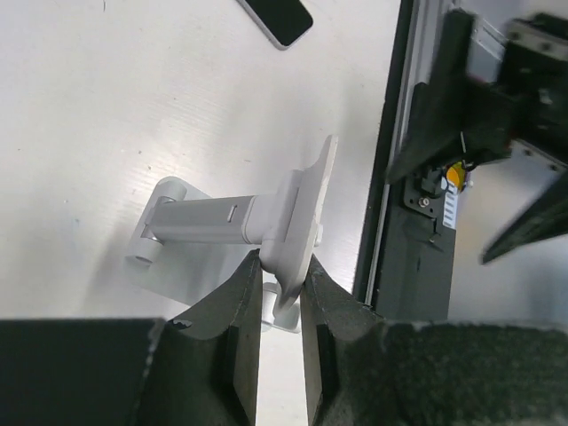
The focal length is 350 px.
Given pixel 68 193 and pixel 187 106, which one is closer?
pixel 68 193

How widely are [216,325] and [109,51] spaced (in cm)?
35.3

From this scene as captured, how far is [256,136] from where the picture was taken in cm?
39.2

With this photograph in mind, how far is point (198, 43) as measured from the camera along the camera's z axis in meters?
0.38

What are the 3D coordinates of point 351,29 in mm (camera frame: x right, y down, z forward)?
(92, -266, 486)

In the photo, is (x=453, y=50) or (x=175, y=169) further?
(x=175, y=169)

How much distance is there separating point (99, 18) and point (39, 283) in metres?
0.25

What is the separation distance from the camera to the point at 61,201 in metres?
0.30

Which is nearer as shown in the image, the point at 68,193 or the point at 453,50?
the point at 453,50

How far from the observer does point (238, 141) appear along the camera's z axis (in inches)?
15.02

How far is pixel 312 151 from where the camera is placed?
0.43 metres

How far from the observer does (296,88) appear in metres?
0.43

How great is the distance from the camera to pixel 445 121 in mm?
275

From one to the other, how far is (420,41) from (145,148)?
459 millimetres

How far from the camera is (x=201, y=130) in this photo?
36.4 cm

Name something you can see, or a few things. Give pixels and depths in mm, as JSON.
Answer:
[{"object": "plate", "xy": [310, 217], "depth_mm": 127}]

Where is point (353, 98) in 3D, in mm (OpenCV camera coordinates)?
(91, -163, 470)

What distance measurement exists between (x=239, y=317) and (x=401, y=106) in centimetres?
50.5
